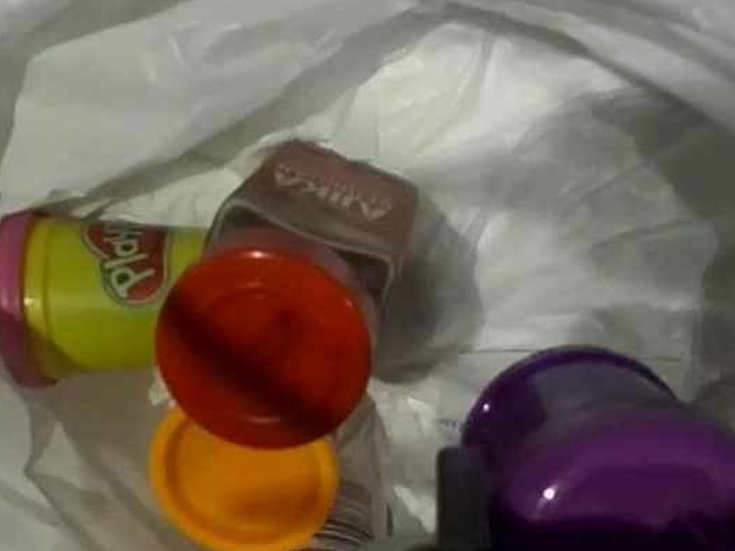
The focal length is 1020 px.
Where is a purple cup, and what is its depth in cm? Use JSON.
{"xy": [636, 507], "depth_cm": 14.8}
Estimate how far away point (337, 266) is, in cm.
20.7
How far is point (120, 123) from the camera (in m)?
0.259
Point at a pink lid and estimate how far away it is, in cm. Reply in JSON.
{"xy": [18, 224], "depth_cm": 27.1}
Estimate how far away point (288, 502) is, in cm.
27.8
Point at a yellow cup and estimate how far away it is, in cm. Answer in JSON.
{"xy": [85, 273], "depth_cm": 27.2}
